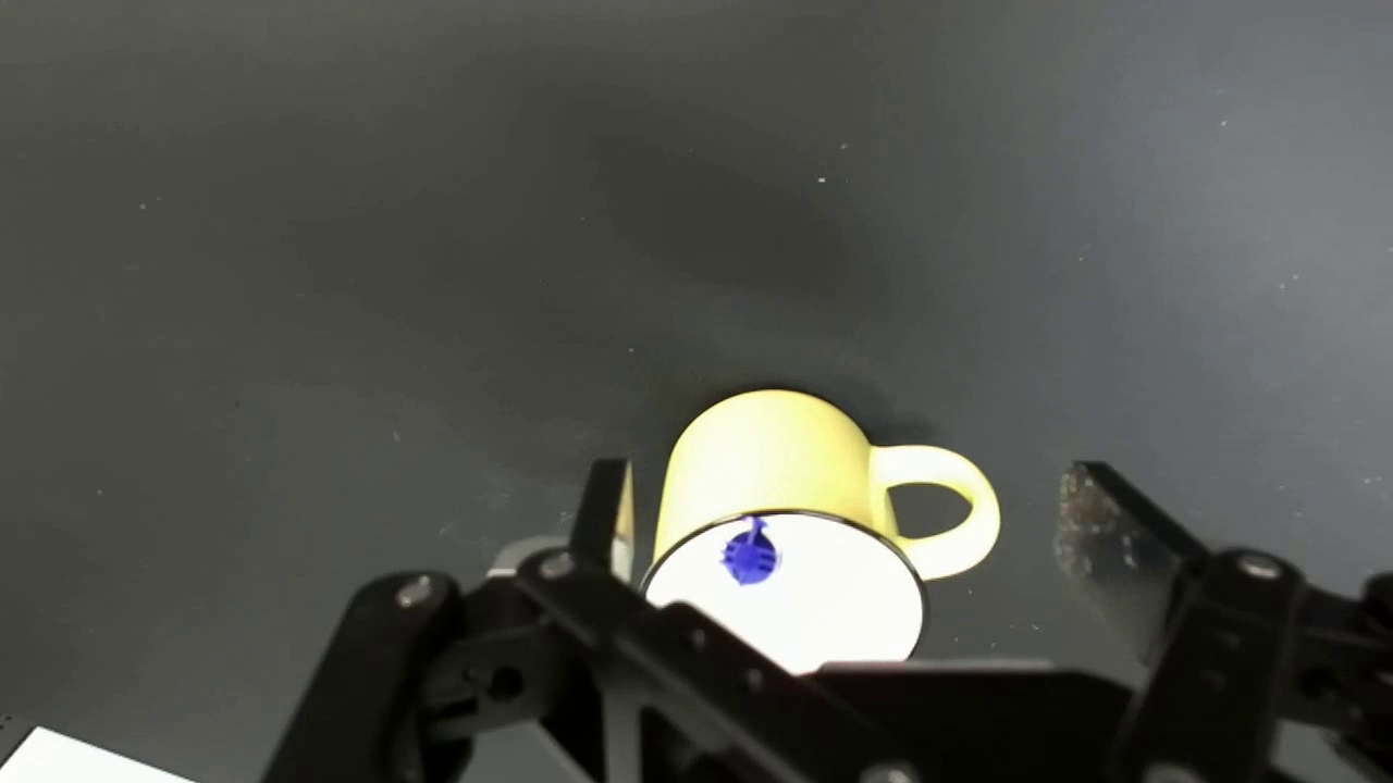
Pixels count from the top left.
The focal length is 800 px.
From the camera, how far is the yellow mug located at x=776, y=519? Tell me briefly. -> The yellow mug located at x=776, y=519 sits 25 cm from the camera.
